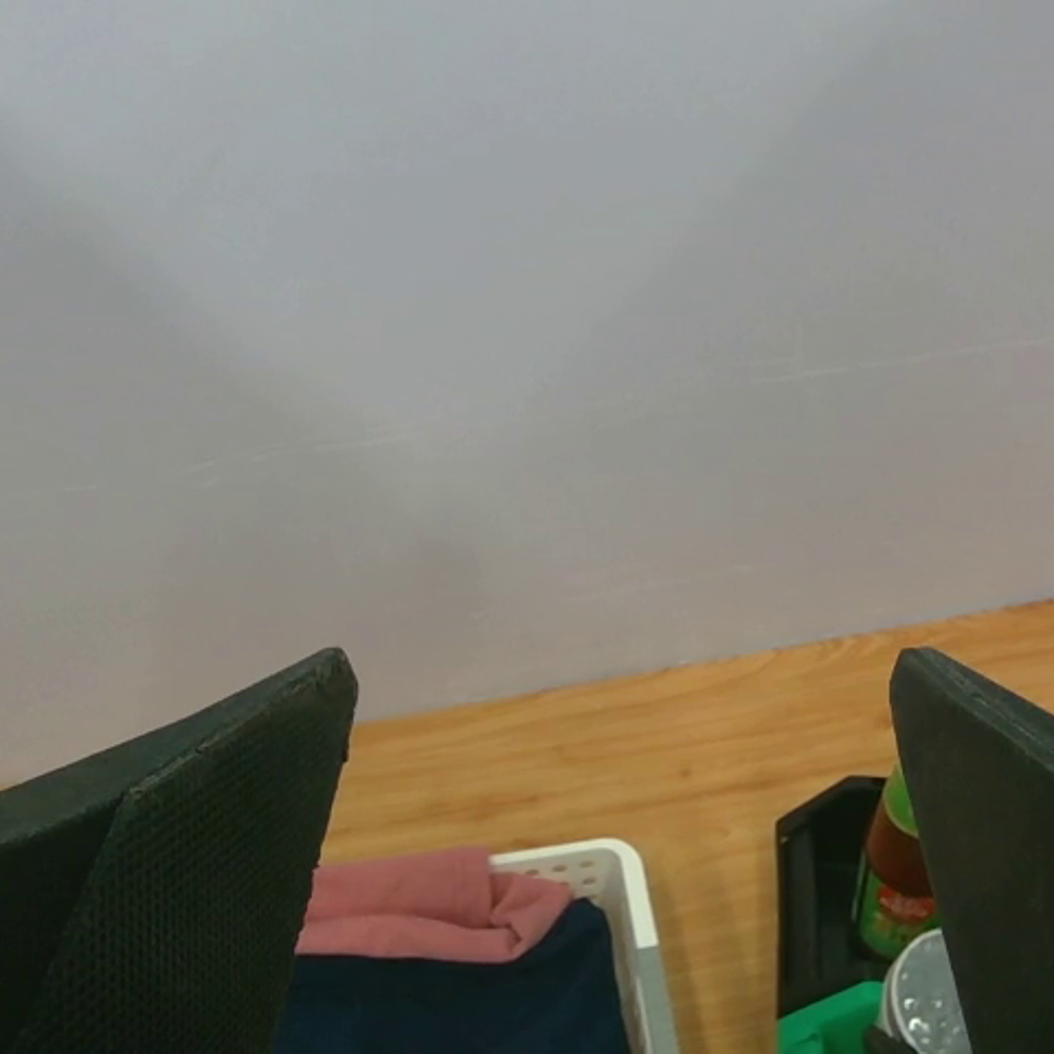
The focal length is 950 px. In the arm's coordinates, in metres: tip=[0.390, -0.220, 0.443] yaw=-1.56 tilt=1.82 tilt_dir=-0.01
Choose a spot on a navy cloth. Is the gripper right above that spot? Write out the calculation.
Navy cloth: at (534, 1004)
Spot straight below the gripper: below the image
Gap right in the image: about -0.070 m
Gap up in the image: about 0.134 m
Image right, in the arm's axes = (cos(yaw), sin(yaw)) = (cos(-1.56), sin(-1.56)) = (0.011, -1.000)
Image up, in the arm's axes = (-sin(yaw), cos(yaw)) = (1.000, 0.011)
Move = gap right * image right + gap up * image up = -0.070 * (0.011, -1.000) + 0.134 * (1.000, 0.011) = (0.133, 0.071) m
Target = tip + move = (0.390, -0.220) + (0.133, 0.071) = (0.523, -0.149) m
Length of the move = sqrt(0.133^2 + 0.071^2) = 0.151 m
Lined up (within 0.02 m)? 0.151 >= 0.02, so no
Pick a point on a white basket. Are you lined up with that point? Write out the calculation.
White basket: at (598, 868)
Spot straight below the gripper: below the image
Gap right in the image: about -0.039 m
Gap up in the image: about 0.203 m
Image right, in the arm's axes = (cos(yaw), sin(yaw)) = (cos(-1.56), sin(-1.56)) = (0.011, -1.000)
Image up, in the arm's axes = (-sin(yaw), cos(yaw)) = (1.000, 0.011)
Move = gap right * image right + gap up * image up = -0.039 * (0.011, -1.000) + 0.203 * (1.000, 0.011) = (0.203, 0.041) m
Target = tip + move = (0.390, -0.220) + (0.203, 0.041) = (0.593, -0.179) m
Length of the move = sqrt(0.203^2 + 0.041^2) = 0.207 m
Lined up (within 0.02 m)? 0.207 >= 0.02, so no
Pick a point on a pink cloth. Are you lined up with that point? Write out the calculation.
Pink cloth: at (424, 905)
Spot straight below the gripper: below the image
Gap right in the image: about -0.128 m
Gap up in the image: about 0.174 m
Image right, in the arm's axes = (cos(yaw), sin(yaw)) = (cos(-1.56), sin(-1.56)) = (0.011, -1.000)
Image up, in the arm's axes = (-sin(yaw), cos(yaw)) = (1.000, 0.011)
Move = gap right * image right + gap up * image up = -0.128 * (0.011, -1.000) + 0.174 * (1.000, 0.011) = (0.173, 0.130) m
Target = tip + move = (0.390, -0.220) + (0.173, 0.130) = (0.563, -0.090) m
Length of the move = sqrt(0.173^2 + 0.130^2) = 0.216 m
Lined up (within 0.02 m)? 0.216 >= 0.02, so no
